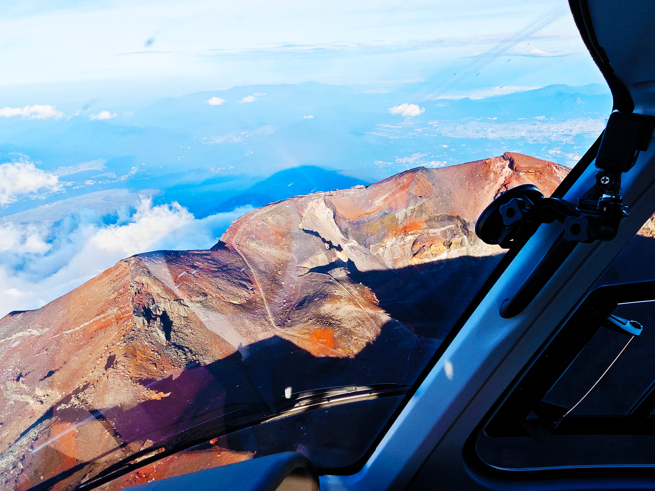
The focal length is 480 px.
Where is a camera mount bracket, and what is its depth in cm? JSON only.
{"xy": [588, 208], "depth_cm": 50.9}
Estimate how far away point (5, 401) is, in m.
0.635
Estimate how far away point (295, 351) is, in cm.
71.8
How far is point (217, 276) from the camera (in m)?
0.723
